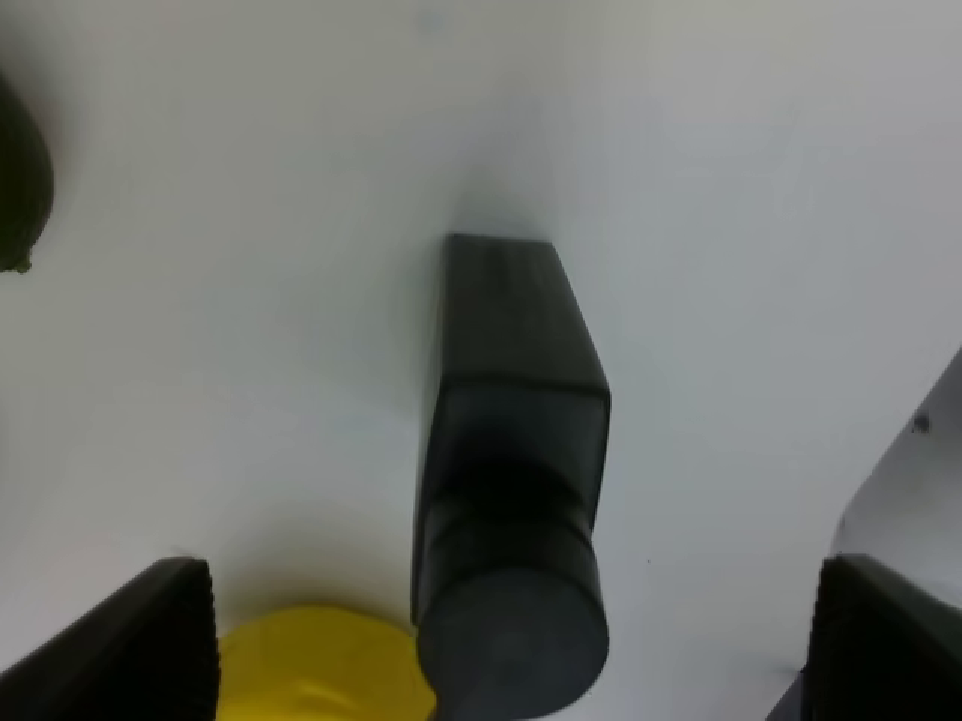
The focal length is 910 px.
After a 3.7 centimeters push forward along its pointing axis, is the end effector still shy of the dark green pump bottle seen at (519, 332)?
yes

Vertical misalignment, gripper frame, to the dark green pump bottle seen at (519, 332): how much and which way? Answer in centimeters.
1.0 centimeters up

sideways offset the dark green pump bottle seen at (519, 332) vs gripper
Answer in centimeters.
0.3 centimeters right

